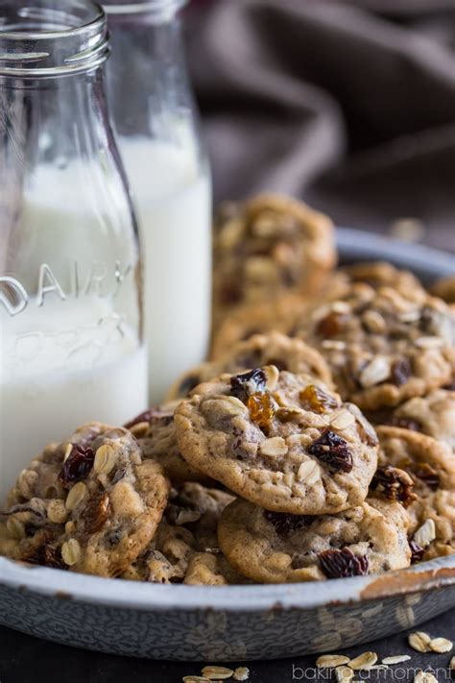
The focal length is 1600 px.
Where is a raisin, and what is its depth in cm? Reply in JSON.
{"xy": [343, 564], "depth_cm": 48.3}
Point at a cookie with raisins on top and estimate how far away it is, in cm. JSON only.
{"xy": [278, 440], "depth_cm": 49.5}
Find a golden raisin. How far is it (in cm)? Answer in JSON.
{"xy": [96, 513], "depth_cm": 48.9}
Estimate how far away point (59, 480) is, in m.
0.51
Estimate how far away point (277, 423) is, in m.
0.50
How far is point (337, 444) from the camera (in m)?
0.49
